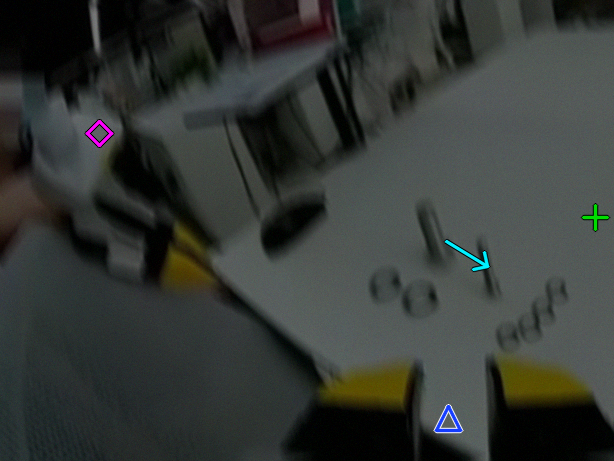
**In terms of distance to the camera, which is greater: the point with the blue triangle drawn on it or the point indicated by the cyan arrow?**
The point indicated by the cyan arrow is deeper.

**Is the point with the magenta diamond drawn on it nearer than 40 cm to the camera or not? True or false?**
True.

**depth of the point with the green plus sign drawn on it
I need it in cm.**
33.2 cm, roughly.

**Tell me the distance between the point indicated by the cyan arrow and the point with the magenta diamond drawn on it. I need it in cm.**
Straight line: 34.8 cm.

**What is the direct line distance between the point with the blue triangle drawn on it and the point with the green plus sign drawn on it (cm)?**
About 25.8 cm apart.

